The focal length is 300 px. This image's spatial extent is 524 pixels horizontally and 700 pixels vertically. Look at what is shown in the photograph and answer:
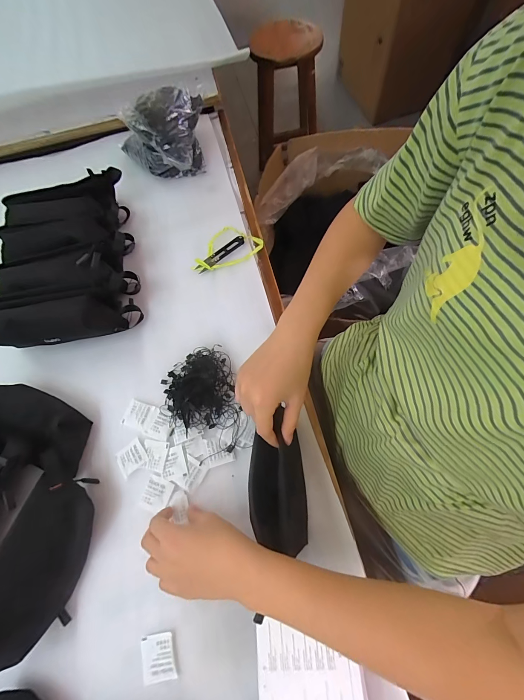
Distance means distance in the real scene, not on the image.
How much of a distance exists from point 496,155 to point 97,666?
1.997 feet

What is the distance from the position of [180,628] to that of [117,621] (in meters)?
0.077

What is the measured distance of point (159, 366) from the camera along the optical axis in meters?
0.472

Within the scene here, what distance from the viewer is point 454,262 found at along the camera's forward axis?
24.0 cm

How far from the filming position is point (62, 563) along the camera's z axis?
0.352 meters

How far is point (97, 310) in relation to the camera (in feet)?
1.516

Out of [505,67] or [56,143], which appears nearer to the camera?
[505,67]

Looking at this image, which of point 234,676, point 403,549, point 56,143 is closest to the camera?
point 234,676

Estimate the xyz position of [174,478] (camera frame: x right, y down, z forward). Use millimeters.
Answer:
(-118, 174, 402)

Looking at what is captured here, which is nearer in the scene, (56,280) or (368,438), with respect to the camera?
(368,438)

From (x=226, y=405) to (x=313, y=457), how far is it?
13.9 cm

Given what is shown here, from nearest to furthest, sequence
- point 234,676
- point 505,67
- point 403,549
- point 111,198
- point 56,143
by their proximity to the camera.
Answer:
point 505,67 < point 234,676 < point 403,549 < point 111,198 < point 56,143

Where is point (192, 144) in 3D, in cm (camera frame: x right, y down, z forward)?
(-14.0, -41.3, 60.4)

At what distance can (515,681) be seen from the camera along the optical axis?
0.193 m

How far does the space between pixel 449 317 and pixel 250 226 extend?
42.6 centimetres

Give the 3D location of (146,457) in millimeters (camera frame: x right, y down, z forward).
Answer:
(-161, 151, 417)

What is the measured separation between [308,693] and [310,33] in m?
1.896

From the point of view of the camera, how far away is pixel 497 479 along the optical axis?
24.0cm

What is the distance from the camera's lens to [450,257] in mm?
244

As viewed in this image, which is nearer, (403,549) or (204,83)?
(403,549)

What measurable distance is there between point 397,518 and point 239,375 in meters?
0.280

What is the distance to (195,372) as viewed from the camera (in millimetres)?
417

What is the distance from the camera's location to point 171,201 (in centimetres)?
60.9
